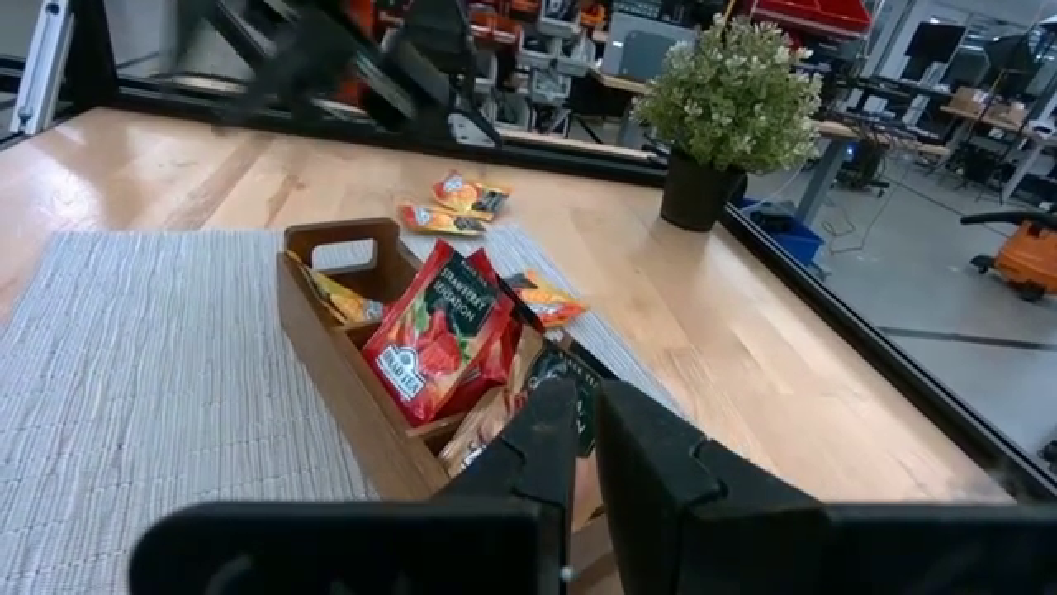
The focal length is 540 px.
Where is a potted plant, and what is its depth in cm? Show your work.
Location: (729, 104)
Endpoints: (673, 47), (763, 173)
Apparent size = sqrt((763 - 673)**2 + (173 - 47)**2) = 155 px
Actual size ~ 15.9 cm
Depth = focal length * actual size / apparent size = 540 * 15.9 / 155 = 55.4 cm
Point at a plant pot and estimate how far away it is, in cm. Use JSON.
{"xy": [702, 187], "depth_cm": 58.7}
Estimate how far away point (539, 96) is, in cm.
200.7
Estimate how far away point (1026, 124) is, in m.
3.98
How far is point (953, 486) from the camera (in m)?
0.33
